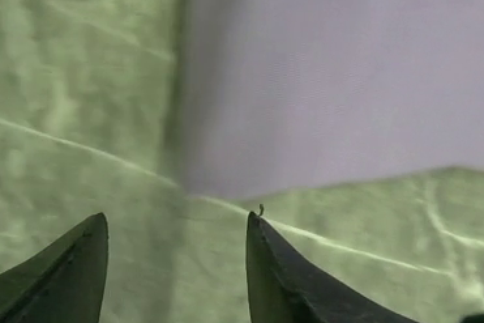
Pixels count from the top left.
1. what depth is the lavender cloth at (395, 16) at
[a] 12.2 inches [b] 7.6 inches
b
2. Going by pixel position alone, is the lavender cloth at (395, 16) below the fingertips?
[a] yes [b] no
b
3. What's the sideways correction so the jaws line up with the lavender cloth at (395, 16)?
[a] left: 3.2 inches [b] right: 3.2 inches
b
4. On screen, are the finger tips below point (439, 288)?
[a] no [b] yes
a
